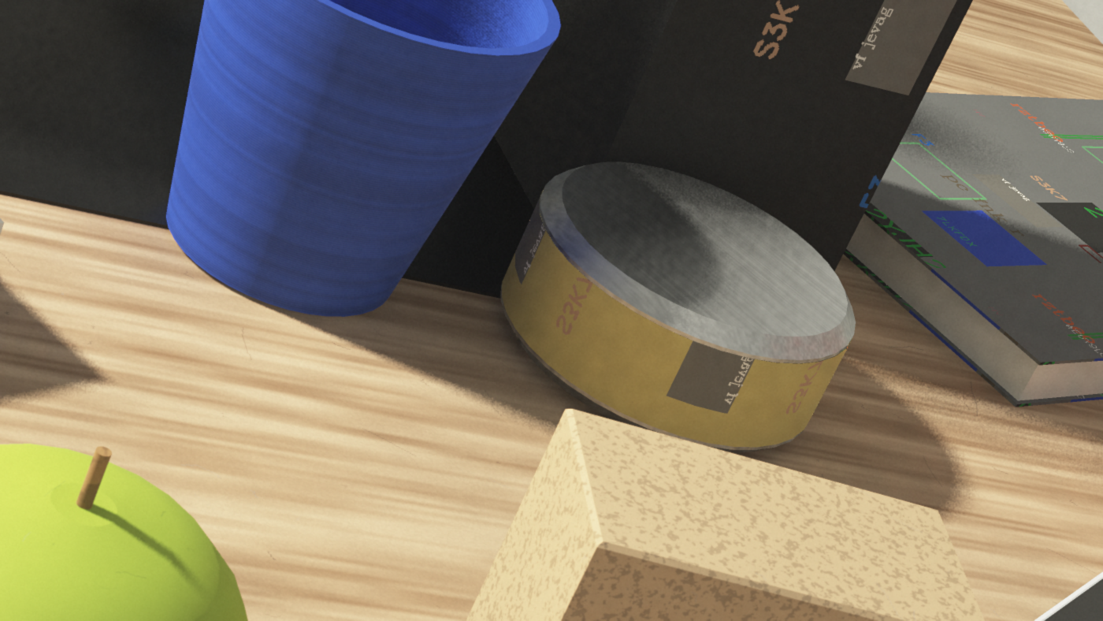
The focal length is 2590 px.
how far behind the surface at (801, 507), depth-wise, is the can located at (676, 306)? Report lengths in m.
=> Approx. 0.184 m
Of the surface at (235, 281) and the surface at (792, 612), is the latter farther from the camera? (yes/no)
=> No
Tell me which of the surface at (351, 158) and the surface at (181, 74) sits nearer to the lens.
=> The surface at (351, 158)
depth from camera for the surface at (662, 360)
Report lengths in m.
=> Approx. 0.610 m
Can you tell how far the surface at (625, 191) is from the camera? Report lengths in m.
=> Approx. 0.651 m
